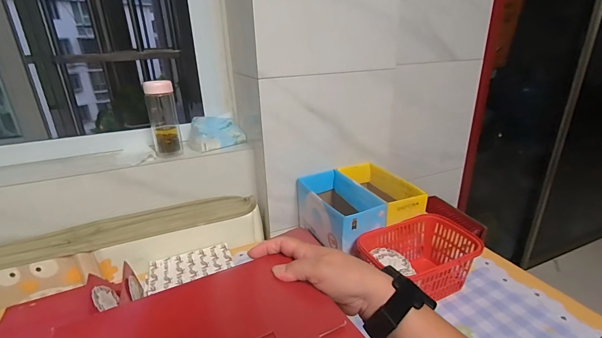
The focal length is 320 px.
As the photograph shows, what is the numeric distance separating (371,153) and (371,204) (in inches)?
9.01

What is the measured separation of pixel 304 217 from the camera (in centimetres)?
82.3

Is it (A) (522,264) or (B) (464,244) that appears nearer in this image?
(B) (464,244)

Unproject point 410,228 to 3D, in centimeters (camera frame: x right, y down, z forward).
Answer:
(24.8, 13.4, 71.7)

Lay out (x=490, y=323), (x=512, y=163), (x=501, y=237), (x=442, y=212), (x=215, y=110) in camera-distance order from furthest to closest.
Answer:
(x=501, y=237) → (x=512, y=163) → (x=442, y=212) → (x=215, y=110) → (x=490, y=323)

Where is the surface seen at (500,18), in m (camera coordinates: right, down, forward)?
(0.645, -0.487, 1.027)

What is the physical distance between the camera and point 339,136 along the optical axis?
2.773 ft

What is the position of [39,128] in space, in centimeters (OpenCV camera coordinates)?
(-67.2, -10.4, 81.5)

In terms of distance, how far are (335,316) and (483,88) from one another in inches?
43.40

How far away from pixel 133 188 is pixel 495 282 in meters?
0.86

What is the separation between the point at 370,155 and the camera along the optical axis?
89.7 centimetres

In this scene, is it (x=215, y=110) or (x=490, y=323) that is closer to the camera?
(x=490, y=323)

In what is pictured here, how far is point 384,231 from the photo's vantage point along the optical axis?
68.0cm

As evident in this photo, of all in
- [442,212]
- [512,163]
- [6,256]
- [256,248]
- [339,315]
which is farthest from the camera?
[512,163]

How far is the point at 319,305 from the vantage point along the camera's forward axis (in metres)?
0.31

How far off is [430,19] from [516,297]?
844 mm

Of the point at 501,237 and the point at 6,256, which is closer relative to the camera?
the point at 6,256

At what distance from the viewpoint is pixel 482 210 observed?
174.0cm

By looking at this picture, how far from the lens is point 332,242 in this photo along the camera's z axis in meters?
0.69

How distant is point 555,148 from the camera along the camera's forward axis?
159.2 centimetres

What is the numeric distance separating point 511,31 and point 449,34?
13.25 inches

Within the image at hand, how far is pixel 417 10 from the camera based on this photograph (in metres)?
1.02

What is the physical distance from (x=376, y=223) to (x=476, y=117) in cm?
72.9
